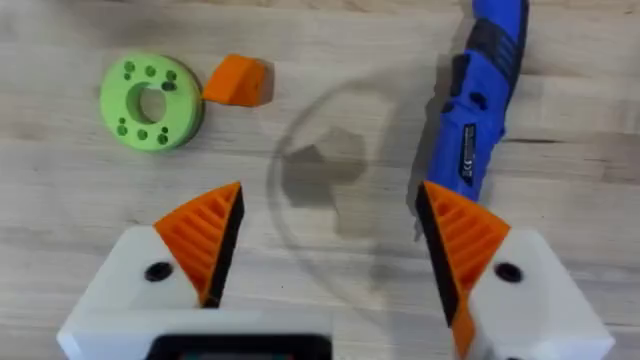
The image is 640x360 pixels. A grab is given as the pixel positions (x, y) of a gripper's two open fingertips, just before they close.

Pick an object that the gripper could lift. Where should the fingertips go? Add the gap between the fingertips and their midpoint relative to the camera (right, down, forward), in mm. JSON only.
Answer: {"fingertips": [[198, 77], [266, 83]], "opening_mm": 54, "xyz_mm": [-72, -73, 284]}

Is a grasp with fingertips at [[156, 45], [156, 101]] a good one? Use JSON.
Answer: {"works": true}

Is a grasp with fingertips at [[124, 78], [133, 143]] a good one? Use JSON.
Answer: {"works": false, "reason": "finger_hits_object"}

